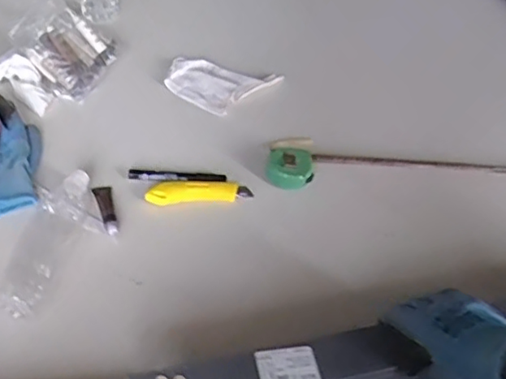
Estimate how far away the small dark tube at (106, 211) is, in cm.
82.0
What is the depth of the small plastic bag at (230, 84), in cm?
101.8
